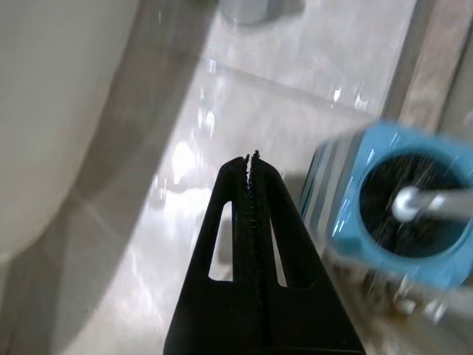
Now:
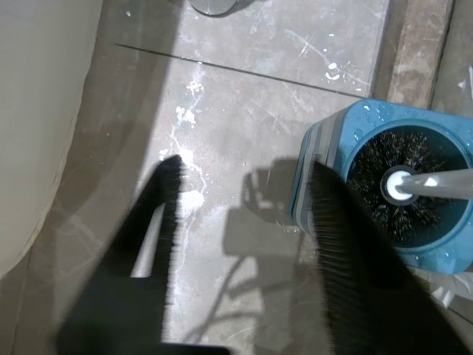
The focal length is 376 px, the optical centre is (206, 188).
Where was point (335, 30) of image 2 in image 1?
[354, 54]
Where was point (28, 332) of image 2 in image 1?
[33, 311]
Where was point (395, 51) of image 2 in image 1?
[409, 78]
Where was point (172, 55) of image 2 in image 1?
[198, 60]
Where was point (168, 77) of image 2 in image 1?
[193, 81]
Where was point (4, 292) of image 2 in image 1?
[14, 269]
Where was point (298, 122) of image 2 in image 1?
[311, 136]
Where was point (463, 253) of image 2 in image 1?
[459, 270]
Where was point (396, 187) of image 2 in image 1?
[403, 205]
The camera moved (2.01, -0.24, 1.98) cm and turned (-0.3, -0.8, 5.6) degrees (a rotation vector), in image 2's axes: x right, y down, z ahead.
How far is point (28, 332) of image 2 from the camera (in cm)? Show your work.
In image 1: (33, 311)
Lens distortion: small
Corrected for the turn = (33, 311) rotated by (0.3, 0.8, -5.6) degrees = (52, 324)
Disparity in x = 52 - 28 = 24 px
Pixels from centre = 52 - 206 = -154 px
Depth = (focal length × move right - pixels from centre × move ahead) / disparity = (376 × 2.01 - (-154) × 1.98) / 24 = (755.76 - (-304.92)) / 24 = 1060.68 / 24 = 44.2 cm
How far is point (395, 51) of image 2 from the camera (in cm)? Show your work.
In image 1: (409, 78)
Lens distortion: small
Corrected for the turn = (409, 78) rotated by (0.3, 0.8, -5.6) degrees = (404, 55)
Disparity in x = 404 - 395 = 9 px, too small to triangulate
Estimated depth ≈ 35.4 cm
